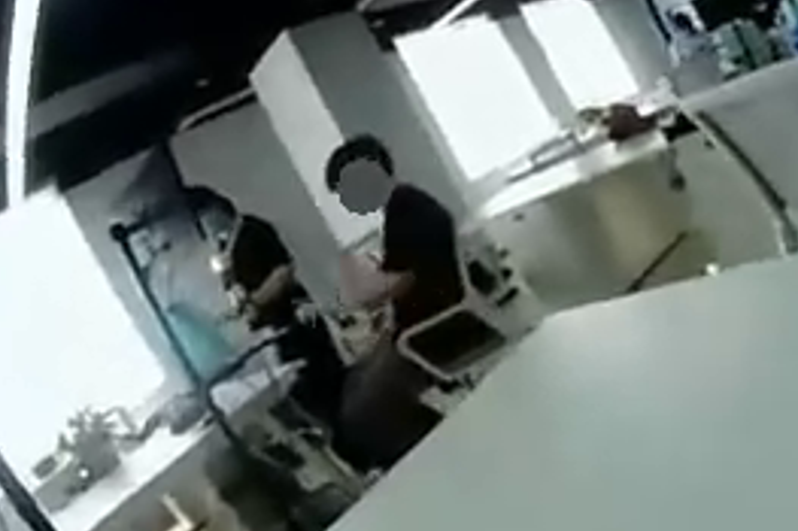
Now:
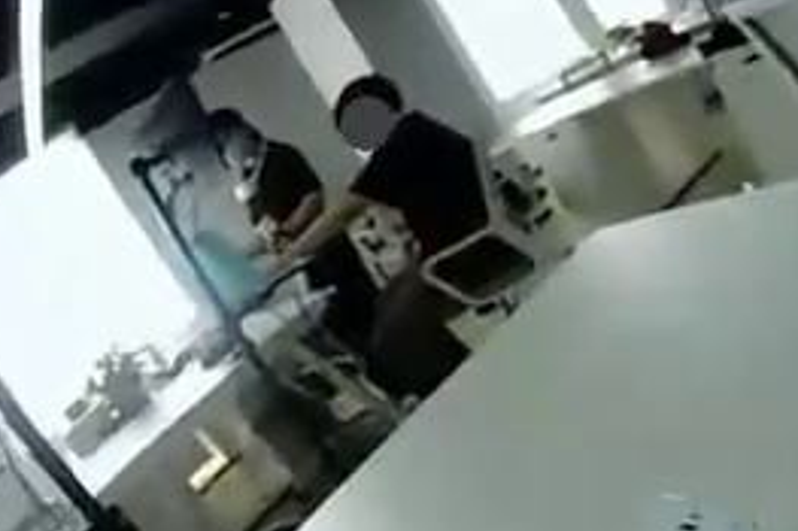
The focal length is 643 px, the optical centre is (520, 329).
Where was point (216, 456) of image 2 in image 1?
[183, 523]
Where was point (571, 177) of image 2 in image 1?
[537, 258]
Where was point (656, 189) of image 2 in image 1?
[621, 271]
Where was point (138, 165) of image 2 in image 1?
[117, 231]
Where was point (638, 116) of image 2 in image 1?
[606, 198]
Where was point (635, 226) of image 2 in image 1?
[597, 307]
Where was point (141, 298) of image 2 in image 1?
[113, 360]
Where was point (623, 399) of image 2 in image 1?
[568, 472]
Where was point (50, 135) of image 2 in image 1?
[31, 188]
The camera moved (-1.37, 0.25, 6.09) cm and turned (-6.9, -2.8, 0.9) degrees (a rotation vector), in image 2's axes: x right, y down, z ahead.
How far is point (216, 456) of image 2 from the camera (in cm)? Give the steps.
Same point in image 1: (183, 523)
Lens distortion: too large to triangulate
Depth ~ 353.6 cm
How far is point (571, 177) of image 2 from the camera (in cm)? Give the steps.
Same point in image 1: (537, 258)
Lens distortion: small
Corrected for the turn = (537, 258) rotated by (6.9, 2.8, -0.9) degrees = (567, 177)
Parallax in x = 567 - 571 = -4 px, too small to triangulate
Depth ~ 330.0 cm
